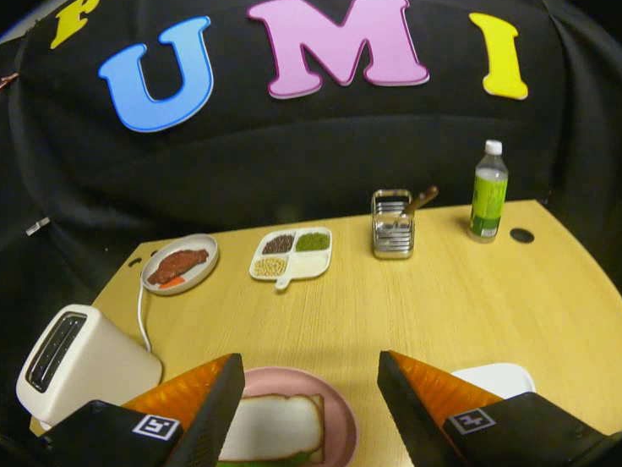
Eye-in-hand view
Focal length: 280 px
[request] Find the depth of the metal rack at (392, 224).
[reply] About 17.7 inches from the camera.
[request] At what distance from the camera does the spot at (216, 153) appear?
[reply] I'd say 23.8 inches.
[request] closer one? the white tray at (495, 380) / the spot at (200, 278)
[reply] The white tray at (495, 380), I think.
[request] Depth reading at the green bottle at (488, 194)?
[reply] 15.4 inches.
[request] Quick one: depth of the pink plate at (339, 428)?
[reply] Roughly 8.6 inches.
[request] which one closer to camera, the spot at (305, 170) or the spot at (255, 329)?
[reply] The spot at (255, 329) is nearer the lens.
